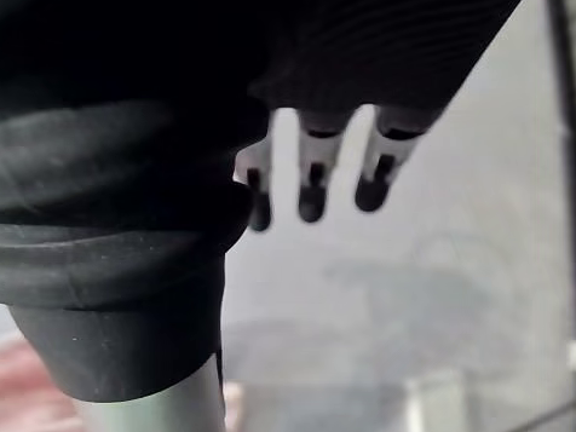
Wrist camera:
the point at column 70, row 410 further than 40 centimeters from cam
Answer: No
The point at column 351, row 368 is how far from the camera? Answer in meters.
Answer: 0.392 meters
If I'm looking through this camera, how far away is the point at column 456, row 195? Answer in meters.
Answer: 0.523 meters
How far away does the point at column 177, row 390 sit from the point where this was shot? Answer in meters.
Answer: 0.074 meters
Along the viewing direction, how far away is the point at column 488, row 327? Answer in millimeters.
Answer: 520 millimeters
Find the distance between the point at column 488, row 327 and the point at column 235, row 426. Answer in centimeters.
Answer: 39.8 centimeters
